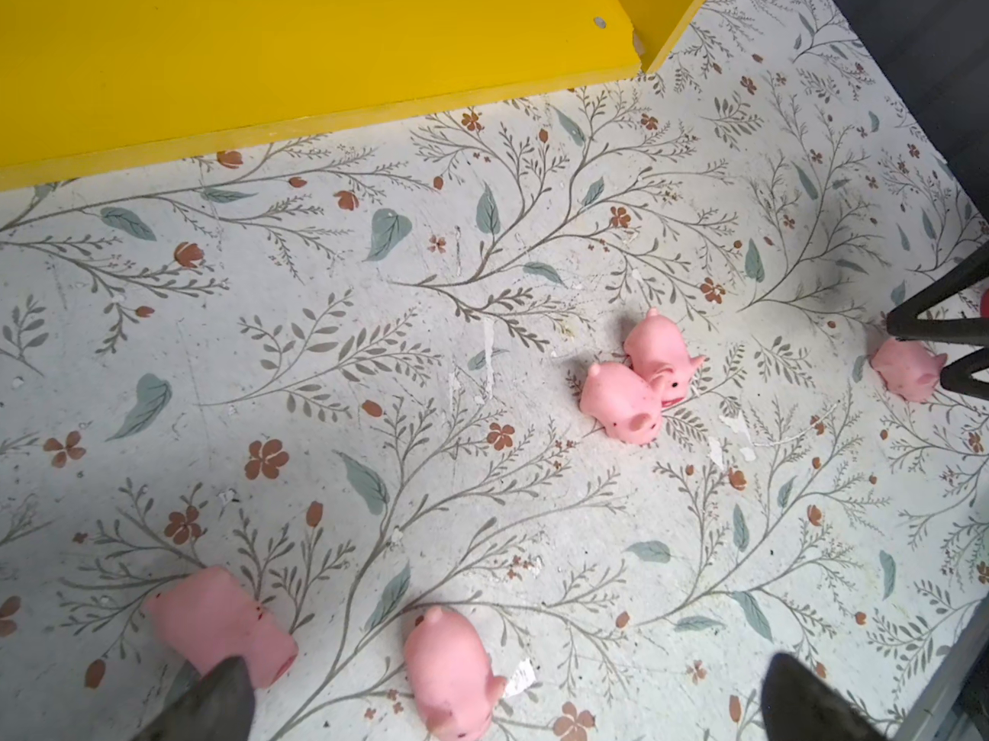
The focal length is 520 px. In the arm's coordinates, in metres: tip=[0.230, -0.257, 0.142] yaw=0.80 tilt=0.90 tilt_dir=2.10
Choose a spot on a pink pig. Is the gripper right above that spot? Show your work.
Pink pig: at (447, 662)
Spot straight below the gripper: (402, 653)
Error right in the picture: about 0.015 m
Error up in the picture: about -0.002 m
Picture right, in the arm's axes = (cos(yaw), sin(yaw)) = (cos(0.80), sin(0.80)) = (0.697, 0.717)
Picture up, in the arm's axes = (-sin(yaw), cos(yaw)) = (-0.717, 0.697)
Move = error right * picture right + error up * picture up = 0.015 * (0.697, 0.717) + (-0.002) * (-0.717, 0.697) = (0.012, 0.009) m
Target = tip + move = (0.230, -0.257) + (0.012, 0.009) = (0.242, -0.248) m
Length of the move = sqrt(0.012^2 + 0.009^2) = 0.015 m
Lined up (within 0.02 m)? 0.015 < 0.02, so yes
